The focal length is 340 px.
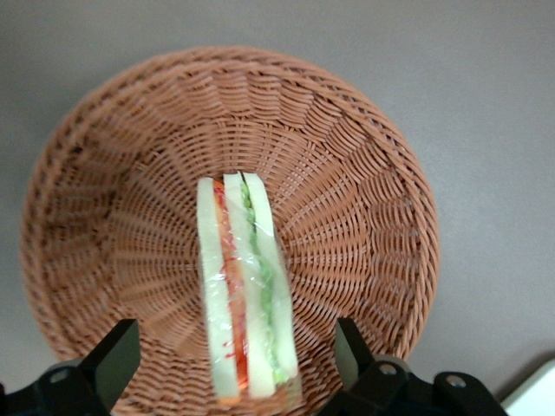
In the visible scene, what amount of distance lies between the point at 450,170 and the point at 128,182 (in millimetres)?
261

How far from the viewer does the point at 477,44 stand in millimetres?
256

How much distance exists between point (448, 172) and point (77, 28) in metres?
0.31

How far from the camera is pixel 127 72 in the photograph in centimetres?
20.9

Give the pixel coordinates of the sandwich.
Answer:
[245,296]

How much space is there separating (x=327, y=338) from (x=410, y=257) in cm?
10.6

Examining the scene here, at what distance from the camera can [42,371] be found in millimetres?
314

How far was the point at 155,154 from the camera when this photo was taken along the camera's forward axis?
0.26 metres

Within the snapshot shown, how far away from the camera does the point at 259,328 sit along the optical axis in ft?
0.58

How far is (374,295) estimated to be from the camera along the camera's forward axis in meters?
0.28

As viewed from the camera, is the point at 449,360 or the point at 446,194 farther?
the point at 449,360

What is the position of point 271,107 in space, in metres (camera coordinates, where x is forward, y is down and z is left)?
(0.243, -0.076, 0.006)

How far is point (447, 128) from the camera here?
0.884 feet

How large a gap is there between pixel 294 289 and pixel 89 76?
0.23m

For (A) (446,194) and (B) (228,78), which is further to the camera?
(A) (446,194)

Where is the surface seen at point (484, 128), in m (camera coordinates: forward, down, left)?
(0.269, -0.068, -0.165)

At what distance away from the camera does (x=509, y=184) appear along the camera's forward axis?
0.28m

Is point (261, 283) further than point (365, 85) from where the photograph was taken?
No
